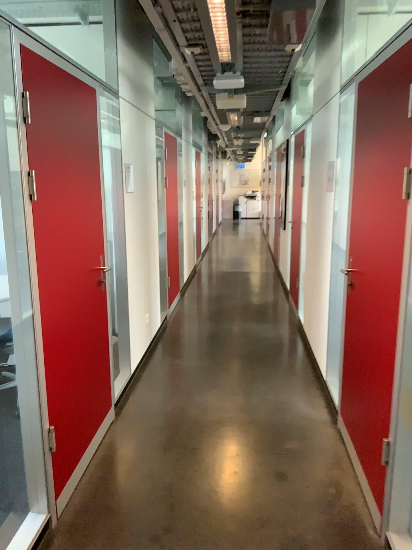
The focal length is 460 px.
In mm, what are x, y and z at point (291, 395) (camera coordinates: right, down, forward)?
(649, 944, 3414)

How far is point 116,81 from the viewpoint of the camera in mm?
3166

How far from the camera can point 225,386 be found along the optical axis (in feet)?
11.7

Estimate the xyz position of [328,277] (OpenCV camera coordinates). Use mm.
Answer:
(901, 60, 3336)

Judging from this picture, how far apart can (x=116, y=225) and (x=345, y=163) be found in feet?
5.16

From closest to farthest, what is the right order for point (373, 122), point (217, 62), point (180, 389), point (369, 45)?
point (373, 122)
point (217, 62)
point (369, 45)
point (180, 389)

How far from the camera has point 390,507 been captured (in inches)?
76.1

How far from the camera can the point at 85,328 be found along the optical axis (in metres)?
2.52

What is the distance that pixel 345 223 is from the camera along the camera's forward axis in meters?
2.77

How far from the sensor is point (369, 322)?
228cm

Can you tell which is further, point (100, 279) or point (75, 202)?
point (100, 279)

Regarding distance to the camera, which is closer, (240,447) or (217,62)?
(217,62)

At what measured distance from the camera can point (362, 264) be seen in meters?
2.43

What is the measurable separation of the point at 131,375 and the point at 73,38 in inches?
119

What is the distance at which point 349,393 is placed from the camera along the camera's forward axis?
8.66ft

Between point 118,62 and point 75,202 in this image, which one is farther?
point 118,62

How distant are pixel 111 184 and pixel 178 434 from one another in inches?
66.4

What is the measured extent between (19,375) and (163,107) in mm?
3539

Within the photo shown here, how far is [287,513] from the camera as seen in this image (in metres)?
2.20

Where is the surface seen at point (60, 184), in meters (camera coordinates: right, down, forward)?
(-0.69, -0.40, 2.16)

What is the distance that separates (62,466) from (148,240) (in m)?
2.36

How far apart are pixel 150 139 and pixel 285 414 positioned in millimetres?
2650

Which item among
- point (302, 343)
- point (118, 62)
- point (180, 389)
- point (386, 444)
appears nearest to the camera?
point (386, 444)
